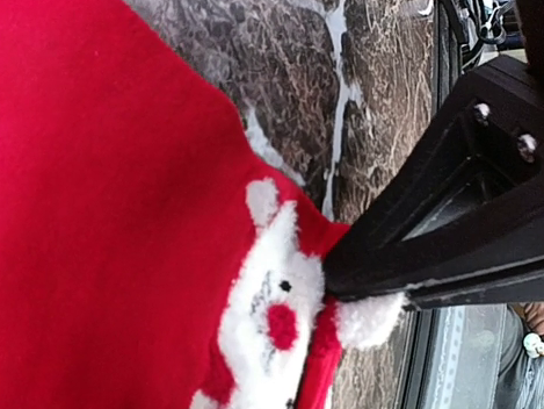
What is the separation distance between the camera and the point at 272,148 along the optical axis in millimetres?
105

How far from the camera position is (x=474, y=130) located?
10.2 cm

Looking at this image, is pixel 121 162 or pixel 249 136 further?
pixel 249 136

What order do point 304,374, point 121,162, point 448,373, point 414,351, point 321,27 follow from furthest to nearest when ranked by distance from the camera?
point 448,373 > point 414,351 > point 321,27 > point 304,374 > point 121,162

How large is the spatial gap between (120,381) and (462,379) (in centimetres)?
31.8

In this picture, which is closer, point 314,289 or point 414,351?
point 314,289

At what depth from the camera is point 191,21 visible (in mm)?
84

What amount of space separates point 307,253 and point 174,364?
46 millimetres

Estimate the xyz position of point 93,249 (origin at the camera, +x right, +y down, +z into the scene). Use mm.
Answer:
(-29, 7, 60)

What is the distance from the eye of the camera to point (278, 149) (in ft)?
0.353

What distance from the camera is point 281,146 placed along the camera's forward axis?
0.108 metres

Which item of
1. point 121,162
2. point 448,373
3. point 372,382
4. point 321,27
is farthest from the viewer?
point 448,373

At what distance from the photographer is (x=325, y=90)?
0.420ft

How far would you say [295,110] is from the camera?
0.114 m

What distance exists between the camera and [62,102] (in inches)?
2.21

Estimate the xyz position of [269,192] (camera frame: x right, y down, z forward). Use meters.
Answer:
(-0.001, -0.003, 0.097)

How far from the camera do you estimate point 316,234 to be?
10.8 cm

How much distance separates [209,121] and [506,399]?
0.936 m

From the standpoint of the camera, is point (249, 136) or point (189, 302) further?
point (249, 136)

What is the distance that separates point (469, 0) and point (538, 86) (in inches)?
12.16

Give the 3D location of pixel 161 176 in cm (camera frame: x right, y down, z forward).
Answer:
(-2.0, -0.5, 7.2)

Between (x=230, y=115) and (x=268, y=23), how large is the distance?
0.123 feet

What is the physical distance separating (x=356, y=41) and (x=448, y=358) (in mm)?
215
